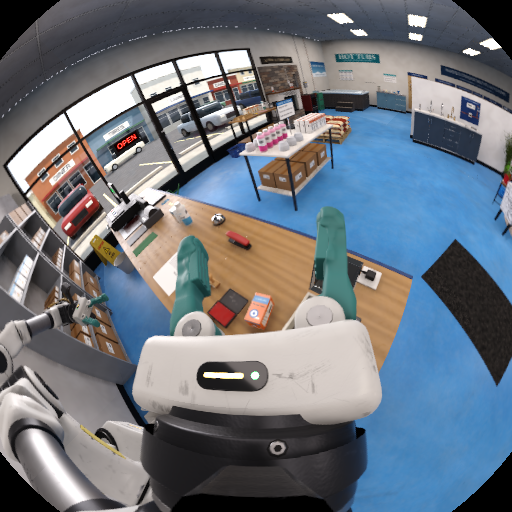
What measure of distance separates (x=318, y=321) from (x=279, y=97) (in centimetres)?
646.5

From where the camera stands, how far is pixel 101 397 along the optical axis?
3.255ft

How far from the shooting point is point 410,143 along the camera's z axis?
3132mm

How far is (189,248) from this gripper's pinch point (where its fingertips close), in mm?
44

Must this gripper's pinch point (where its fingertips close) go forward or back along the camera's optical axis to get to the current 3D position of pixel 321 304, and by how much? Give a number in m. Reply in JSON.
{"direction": "back", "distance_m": 0.056}

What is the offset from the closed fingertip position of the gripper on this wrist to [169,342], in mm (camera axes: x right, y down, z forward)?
(-29, 41, -69)

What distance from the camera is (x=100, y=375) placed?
46.70 inches

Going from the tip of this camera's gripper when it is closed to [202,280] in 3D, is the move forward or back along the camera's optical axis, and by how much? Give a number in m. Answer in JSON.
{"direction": "back", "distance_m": 0.025}

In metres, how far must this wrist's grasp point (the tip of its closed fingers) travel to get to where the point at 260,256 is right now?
0.765

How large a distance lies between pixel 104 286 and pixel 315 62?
10939mm

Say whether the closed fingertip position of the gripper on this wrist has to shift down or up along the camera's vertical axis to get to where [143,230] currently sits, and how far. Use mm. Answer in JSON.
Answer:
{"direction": "up", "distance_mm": 188}

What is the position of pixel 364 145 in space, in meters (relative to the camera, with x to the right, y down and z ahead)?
(2.394, -2.438, 3.337)

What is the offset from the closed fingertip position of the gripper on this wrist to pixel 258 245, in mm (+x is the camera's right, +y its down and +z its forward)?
(11, -36, 812)

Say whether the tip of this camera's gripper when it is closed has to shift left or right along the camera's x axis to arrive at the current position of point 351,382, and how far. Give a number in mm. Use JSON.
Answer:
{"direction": "right", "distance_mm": 20}

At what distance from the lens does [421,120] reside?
2546 millimetres

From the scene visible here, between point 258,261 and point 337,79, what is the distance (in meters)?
11.116

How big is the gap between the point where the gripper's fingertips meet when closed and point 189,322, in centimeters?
7.0

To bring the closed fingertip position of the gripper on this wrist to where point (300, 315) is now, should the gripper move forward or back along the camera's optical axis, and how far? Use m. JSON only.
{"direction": "back", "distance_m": 0.057}

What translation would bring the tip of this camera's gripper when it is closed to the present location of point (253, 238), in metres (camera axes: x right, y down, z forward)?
(-0.014, -0.074, 0.852)

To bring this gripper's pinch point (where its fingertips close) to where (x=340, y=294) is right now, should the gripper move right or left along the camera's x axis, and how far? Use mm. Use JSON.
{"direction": "right", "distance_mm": 31}
